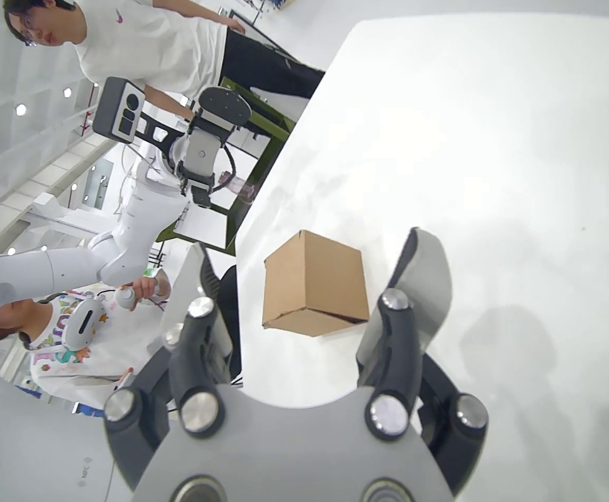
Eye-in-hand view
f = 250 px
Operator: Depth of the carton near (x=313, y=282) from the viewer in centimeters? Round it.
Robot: 23
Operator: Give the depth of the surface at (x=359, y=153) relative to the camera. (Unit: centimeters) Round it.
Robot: 34
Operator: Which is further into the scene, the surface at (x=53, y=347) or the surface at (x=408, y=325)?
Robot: surface at (x=53, y=347)
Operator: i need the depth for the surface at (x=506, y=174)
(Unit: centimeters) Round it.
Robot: 18
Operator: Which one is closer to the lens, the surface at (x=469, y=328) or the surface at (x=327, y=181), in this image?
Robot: surface at (x=469, y=328)
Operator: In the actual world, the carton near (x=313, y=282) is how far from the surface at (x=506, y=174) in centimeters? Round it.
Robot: 18
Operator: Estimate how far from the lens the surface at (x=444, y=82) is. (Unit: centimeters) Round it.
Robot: 24
